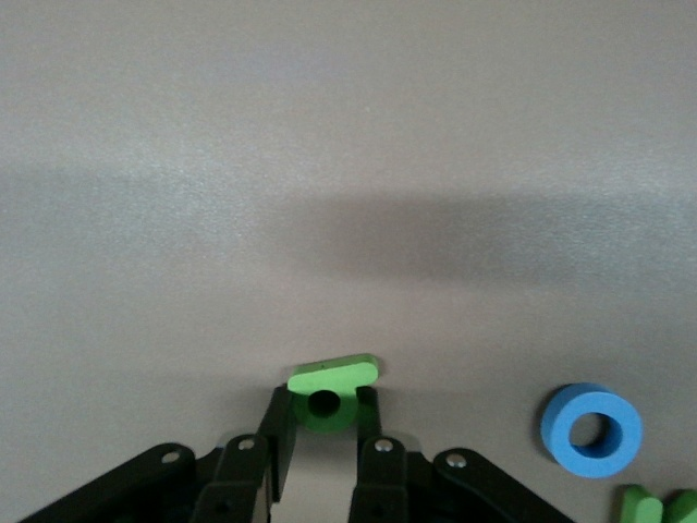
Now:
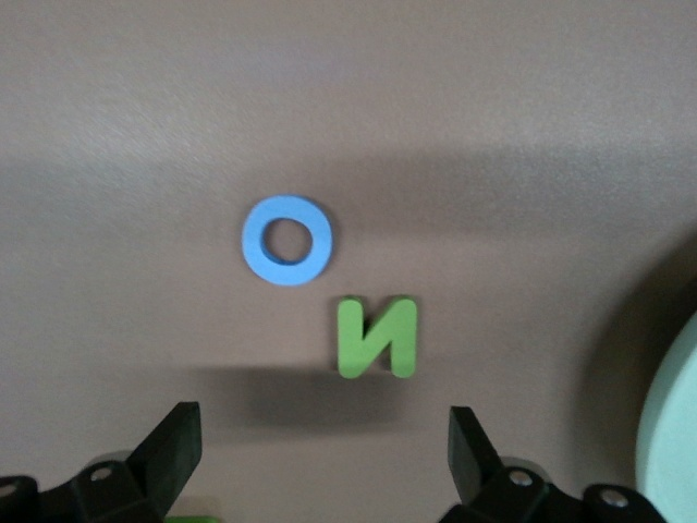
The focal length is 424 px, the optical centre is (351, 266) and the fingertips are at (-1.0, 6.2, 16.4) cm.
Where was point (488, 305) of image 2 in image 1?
out of view
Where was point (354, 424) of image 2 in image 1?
out of view
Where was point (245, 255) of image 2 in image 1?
[551, 444]
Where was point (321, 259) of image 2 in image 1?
[629, 454]
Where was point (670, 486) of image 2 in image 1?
out of view
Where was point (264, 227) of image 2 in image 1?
[575, 419]
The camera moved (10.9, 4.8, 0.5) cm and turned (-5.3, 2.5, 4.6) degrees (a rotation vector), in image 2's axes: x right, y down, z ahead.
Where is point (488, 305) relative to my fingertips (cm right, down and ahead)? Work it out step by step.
Same point in image 1: out of view, so can't triangulate
Estimated depth ≈ 16.6 cm
Right of the camera = (x - centre x) · depth / focal length = (488 - 351) · 16.6 / 424 = 5.4 cm
Down from the camera = (y - centre y) · depth / focal length = (305 - 266) · 16.6 / 424 = 1.5 cm
From the fingertips = (right, down, depth) - fingertips = (5.4, 1.5, 16.6) - (-1.0, 6.2, 16.4) = (6.4, -4.7, 0.2) cm
If I closed now, would that point be between the fingertips? no
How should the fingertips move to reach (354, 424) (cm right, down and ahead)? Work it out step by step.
Same point in image 1: out of view, so can't triangulate
Estimated depth ≈ 17.5 cm
Right of the camera = (x - centre x) · depth / focal length = (354 - 351) · 17.5 / 424 = 0.1 cm
Down from the camera = (y - centre y) · depth / focal length = (424 - 266) · 17.5 / 424 = 6.5 cm
From the fingertips = (right, down, depth) - fingertips = (0.1, 6.5, 17.5) - (-1.0, 6.2, 16.4) = (1.1, 0.3, 1.1) cm
If I closed now, would that point be between the fingertips? maybe
